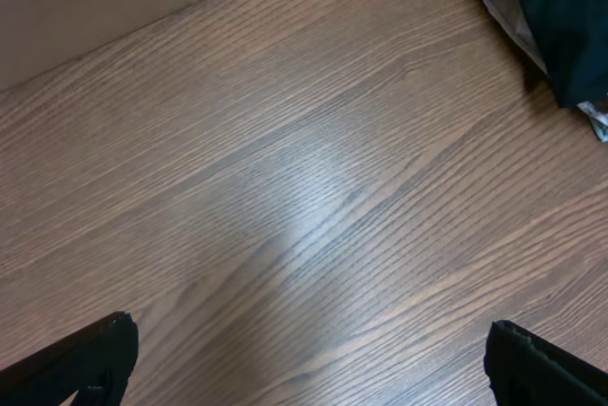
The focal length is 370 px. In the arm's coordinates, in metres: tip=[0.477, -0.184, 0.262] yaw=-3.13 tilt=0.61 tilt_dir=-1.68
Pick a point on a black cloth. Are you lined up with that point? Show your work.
Black cloth: pixel (604, 38)
Where the gripper would land if lowered vertically: (290, 278)
Gap right in the picture ~ 0.277 m
Gap up in the picture ~ 0.216 m
Picture right, in the arm's axes = (cos(yaw), sin(yaw)) = (cos(-3.13), sin(-3.13)) = (-1.000, -0.012)
Picture up, in the arm's axes = (-sin(yaw), cos(yaw)) = (0.012, -1.000)
Move = gap right * picture right + gap up * picture up = 0.277 * (-1.000, -0.012) + 0.216 * (0.012, -1.000) = (-0.274, -0.219) m
Target = tip + move = (0.477, -0.184) + (-0.274, -0.219) = (0.203, -0.403) m
Distance to move = sqrt((-0.274)**2 + (-0.219)**2) = 0.351 m
Lined up (within 0.02 m)? 0.351 >= 0.02, so no
